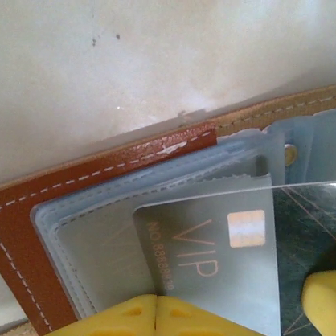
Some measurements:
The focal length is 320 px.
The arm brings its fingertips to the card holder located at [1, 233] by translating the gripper 3.3 cm left, 3.5 cm up and 1.3 cm back.
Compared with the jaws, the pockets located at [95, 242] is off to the left.
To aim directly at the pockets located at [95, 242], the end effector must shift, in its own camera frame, up.
